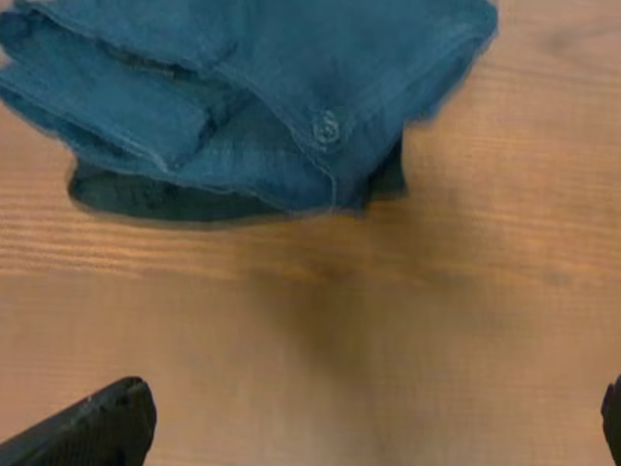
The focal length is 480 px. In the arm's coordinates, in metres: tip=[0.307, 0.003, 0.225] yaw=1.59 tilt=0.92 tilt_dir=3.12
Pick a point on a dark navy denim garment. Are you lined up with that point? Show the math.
Dark navy denim garment: pixel (227, 81)
Going straight down, the gripper lands at: (358, 449)
Error right in the image ≈ -0.085 m
Error up in the image ≈ 0.196 m
Image right, in the arm's axes = (cos(yaw), sin(yaw)) = (cos(1.59), sin(1.59)) = (-0.019, 1.000)
Image up, in the arm's axes = (-sin(yaw), cos(yaw)) = (-1.000, -0.019)
Move = error right * image right + error up * image up = -0.085 * (-0.019, 1.000) + 0.196 * (-1.000, -0.019) = (-0.194, -0.089) m
Goal = tip + move = (0.307, 0.003) + (-0.194, -0.089) = (0.113, -0.086) m
Length of the move = sqrt((-0.194)^2 + (-0.089)^2) = 0.213 m
Lined up (within 0.02 m)? 0.213 >= 0.02, so no
